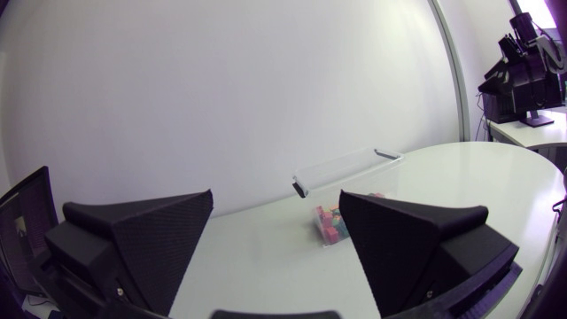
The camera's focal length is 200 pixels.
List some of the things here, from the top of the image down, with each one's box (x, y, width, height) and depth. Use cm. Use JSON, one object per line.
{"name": "clear plastic bin", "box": [293, 148, 110, 97], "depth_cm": 42.6}
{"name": "pink block", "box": [321, 212, 12, 17], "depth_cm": 44.6}
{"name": "pink block", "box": [324, 227, 14, 17], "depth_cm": 45.7}

